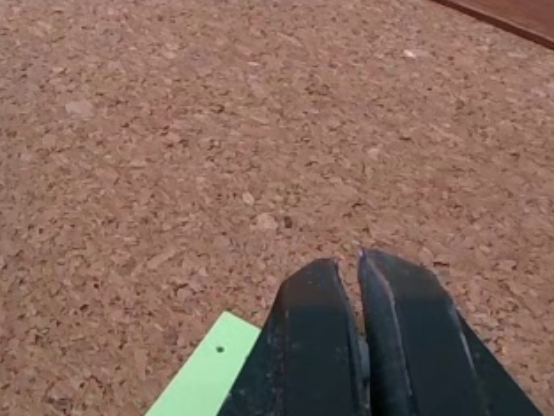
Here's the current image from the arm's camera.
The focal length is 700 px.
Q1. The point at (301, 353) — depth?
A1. Maybe 7.3 cm.

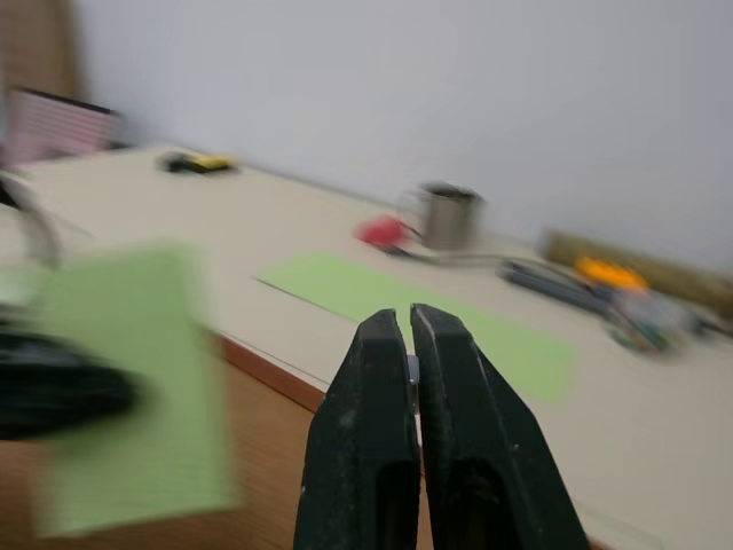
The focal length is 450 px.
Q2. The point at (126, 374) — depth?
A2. Maybe 15.4 cm.

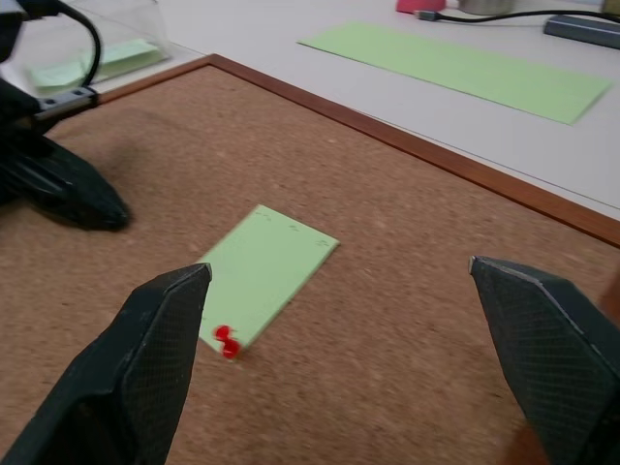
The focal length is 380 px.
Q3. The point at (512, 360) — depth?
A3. Maybe 8.3 cm.

